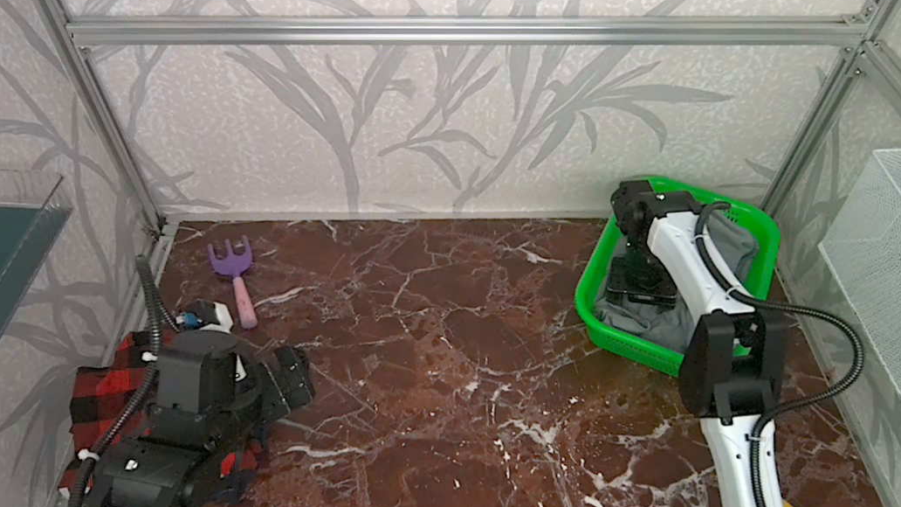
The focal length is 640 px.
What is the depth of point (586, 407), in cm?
99.5
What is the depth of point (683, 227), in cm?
81.7
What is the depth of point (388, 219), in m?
1.262
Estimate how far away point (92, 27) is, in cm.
96.5
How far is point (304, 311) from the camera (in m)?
1.113
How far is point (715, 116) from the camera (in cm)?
112.8
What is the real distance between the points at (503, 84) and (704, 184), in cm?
45.9
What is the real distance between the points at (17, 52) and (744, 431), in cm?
105.3
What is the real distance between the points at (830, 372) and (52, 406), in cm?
124.1
